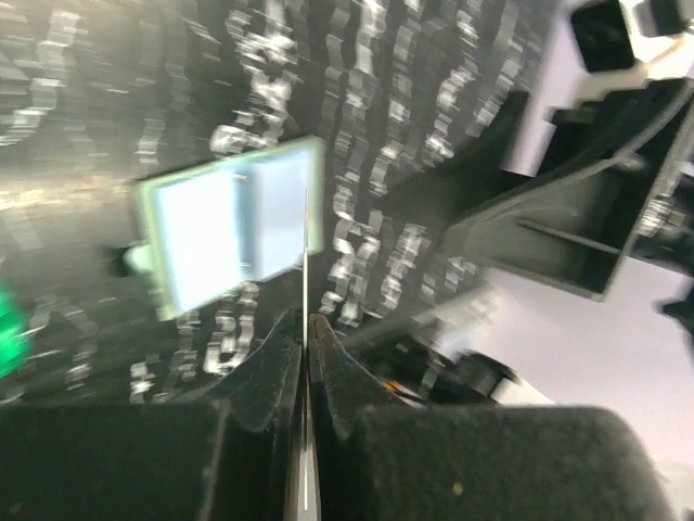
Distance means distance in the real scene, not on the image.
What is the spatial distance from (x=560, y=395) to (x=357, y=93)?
0.645 metres

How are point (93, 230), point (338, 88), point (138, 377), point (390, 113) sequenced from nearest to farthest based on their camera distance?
point (93, 230), point (138, 377), point (338, 88), point (390, 113)

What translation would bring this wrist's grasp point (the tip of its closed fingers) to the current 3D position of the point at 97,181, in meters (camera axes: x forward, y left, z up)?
(0.112, 0.131, 0.065)

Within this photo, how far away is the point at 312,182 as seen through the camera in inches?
15.37

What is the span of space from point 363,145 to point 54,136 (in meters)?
0.263

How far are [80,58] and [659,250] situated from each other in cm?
33.6

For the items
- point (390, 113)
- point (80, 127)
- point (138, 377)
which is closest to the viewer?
point (80, 127)

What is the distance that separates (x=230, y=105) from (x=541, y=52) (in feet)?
1.672

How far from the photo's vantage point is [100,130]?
0.252m

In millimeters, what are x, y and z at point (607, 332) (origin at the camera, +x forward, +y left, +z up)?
(743, -397, -111)

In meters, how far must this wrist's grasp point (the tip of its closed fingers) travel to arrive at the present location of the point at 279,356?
0.047

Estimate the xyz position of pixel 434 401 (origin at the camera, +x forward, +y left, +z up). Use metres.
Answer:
(0.569, -0.104, -0.168)

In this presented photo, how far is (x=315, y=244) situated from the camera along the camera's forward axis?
0.431 m

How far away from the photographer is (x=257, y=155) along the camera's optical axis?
0.344 meters

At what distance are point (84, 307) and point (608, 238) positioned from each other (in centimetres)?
29.3

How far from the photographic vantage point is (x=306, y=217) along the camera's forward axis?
1.312ft

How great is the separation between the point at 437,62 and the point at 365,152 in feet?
0.410

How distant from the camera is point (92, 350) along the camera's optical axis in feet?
0.970

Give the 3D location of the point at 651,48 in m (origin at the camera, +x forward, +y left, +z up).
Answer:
(0.255, -0.157, 0.110)

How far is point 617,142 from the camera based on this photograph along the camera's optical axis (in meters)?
0.216

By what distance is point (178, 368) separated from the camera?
358 mm

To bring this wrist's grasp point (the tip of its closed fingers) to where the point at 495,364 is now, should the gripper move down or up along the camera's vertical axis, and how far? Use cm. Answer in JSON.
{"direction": "down", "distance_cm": 10.4}

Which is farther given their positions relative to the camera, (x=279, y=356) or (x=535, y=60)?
(x=535, y=60)

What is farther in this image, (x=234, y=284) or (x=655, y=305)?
(x=655, y=305)

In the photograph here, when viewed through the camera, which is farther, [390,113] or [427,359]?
[427,359]

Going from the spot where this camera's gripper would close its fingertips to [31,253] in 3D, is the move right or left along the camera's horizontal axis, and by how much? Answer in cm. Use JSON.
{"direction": "left", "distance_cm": 16.1}

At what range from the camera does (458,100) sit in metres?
0.532
